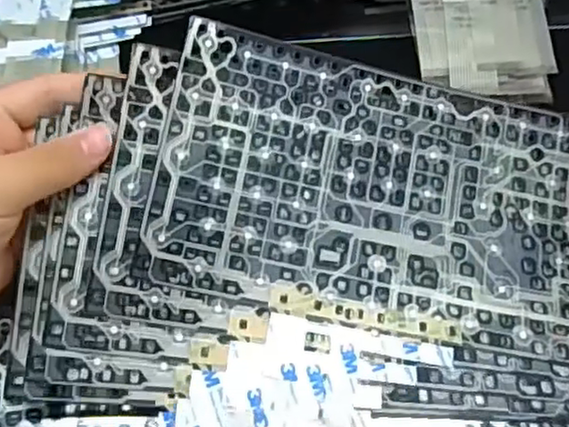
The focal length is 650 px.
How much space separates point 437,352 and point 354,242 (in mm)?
59

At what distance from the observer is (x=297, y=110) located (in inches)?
11.93

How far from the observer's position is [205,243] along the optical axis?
29.2cm

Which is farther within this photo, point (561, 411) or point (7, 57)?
point (7, 57)

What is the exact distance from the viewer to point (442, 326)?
299mm

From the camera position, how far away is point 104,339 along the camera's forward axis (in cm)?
28.1

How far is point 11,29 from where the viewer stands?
351 millimetres

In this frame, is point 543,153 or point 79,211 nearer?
point 79,211

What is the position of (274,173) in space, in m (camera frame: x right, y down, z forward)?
(-0.005, -0.019, 0.300)

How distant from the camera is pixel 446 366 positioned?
29.2 centimetres

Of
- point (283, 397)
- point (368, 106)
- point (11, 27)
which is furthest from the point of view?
point (11, 27)

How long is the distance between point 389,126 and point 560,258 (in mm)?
101

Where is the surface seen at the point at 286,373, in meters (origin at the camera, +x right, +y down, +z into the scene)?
(0.000, 0.068, 0.285)

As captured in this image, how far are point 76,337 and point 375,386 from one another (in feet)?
0.43

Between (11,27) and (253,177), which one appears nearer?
(253,177)

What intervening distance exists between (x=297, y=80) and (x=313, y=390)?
14.0cm

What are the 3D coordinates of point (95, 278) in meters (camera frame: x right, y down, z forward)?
(-0.084, 0.028, 0.283)

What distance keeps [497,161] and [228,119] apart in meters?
0.13

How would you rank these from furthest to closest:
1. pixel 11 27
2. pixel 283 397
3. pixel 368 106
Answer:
pixel 11 27 > pixel 368 106 > pixel 283 397

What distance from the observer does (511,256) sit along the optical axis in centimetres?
31.2

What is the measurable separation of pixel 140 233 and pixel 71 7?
0.16 metres

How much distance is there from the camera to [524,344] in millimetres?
299

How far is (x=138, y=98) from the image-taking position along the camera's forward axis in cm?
28.6
